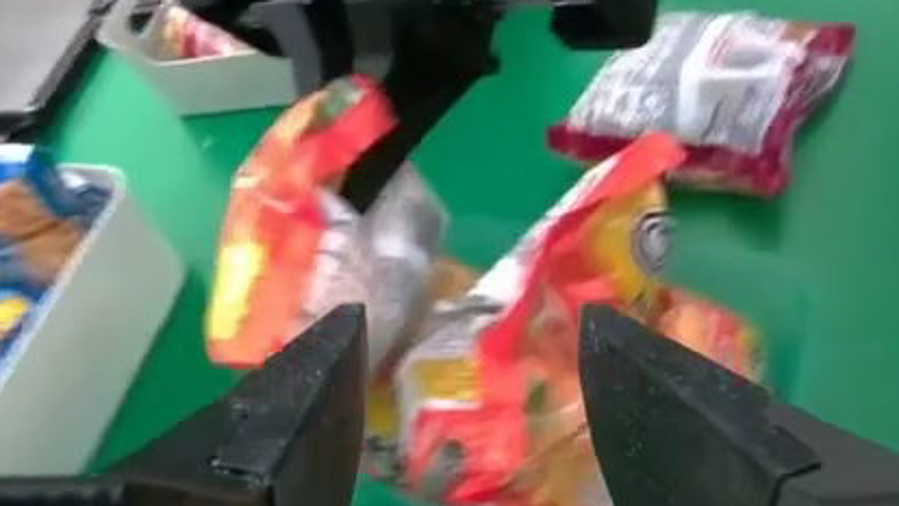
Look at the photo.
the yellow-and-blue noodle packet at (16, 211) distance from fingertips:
13.2 inches
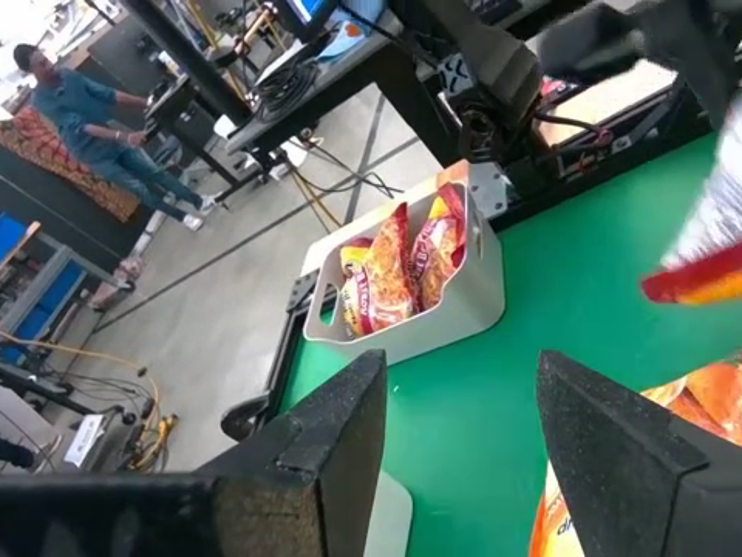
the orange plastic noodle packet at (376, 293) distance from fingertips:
15.4 inches
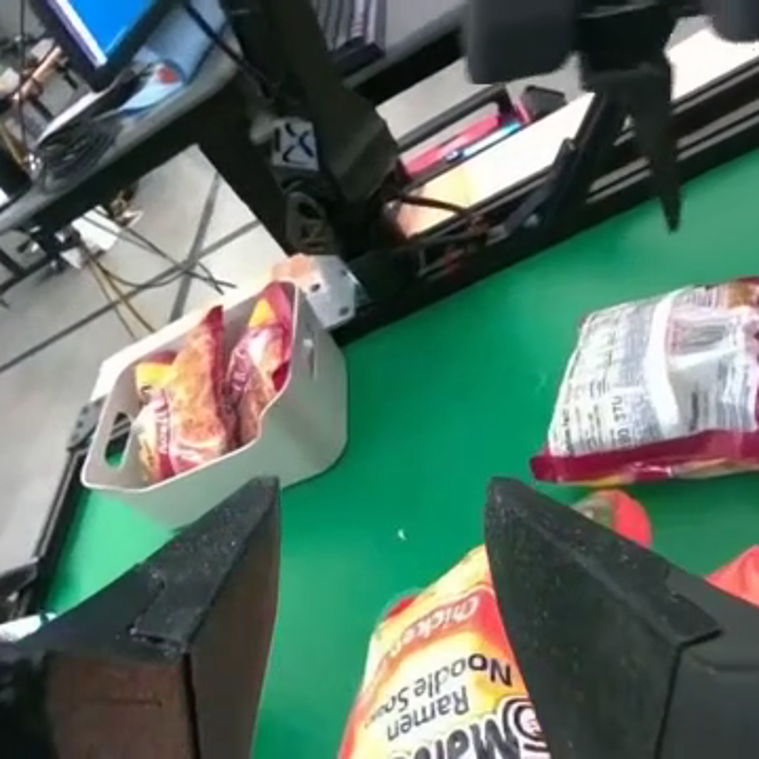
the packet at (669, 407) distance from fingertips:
10.2 inches
